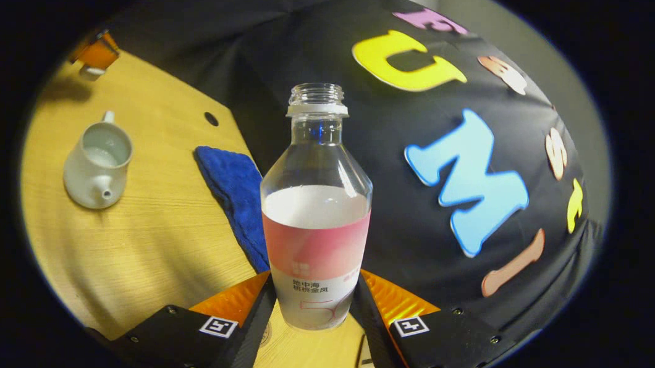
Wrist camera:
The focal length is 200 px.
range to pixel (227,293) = 0.088 m
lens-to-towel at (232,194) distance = 0.300 m
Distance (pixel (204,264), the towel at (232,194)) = 0.146 m
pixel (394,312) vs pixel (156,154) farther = pixel (156,154)
